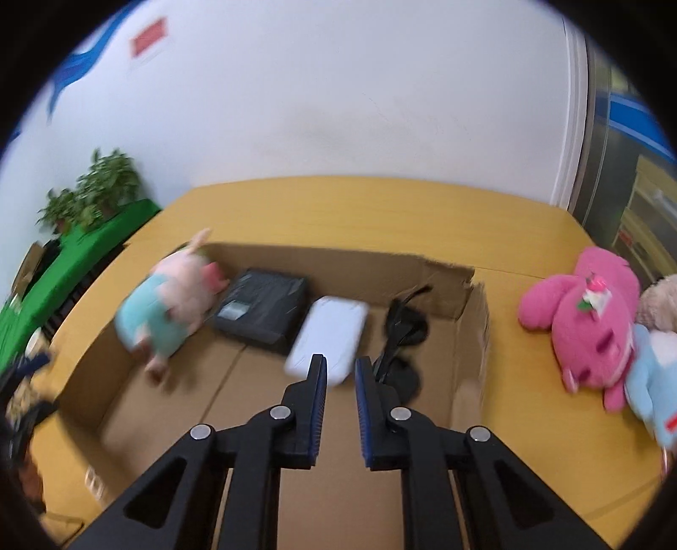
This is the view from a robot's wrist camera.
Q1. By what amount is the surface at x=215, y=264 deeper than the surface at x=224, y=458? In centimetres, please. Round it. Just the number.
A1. 29

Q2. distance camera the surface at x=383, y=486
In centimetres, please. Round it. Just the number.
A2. 18

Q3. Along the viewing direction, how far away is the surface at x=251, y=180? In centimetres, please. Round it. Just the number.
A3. 81

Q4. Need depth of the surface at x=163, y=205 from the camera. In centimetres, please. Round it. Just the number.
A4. 97

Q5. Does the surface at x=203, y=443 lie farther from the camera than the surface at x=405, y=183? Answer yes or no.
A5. No.

